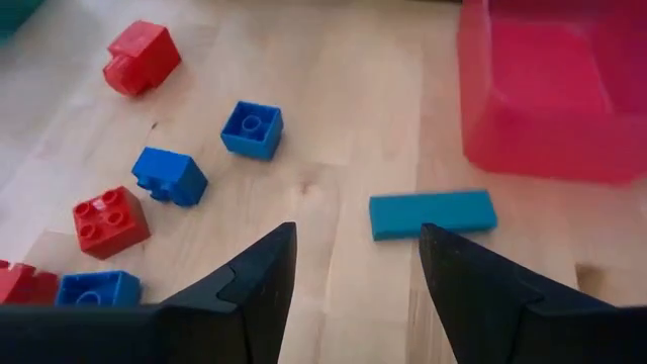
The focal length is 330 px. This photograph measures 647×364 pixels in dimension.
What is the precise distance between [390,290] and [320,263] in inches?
1.69

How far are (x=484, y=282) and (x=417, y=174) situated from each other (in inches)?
6.24

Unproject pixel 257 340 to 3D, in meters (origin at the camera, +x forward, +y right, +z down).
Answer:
(0.069, -0.015, 0.033)

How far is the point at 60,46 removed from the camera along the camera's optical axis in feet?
0.989

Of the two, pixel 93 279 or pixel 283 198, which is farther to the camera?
pixel 283 198

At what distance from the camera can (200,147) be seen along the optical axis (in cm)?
23.9

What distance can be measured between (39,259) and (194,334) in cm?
22.7

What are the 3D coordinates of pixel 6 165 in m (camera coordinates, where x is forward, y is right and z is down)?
(0.237, -0.233, -0.015)

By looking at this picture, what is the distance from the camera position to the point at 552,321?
0.051m

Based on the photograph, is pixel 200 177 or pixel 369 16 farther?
pixel 369 16

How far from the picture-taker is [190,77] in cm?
27.6

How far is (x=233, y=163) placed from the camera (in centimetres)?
23.1

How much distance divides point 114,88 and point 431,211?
255 millimetres

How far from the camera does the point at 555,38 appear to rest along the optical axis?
28.1 cm

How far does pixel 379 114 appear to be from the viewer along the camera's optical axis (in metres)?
0.249

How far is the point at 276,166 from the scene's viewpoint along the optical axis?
0.752ft

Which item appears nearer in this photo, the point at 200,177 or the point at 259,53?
the point at 200,177
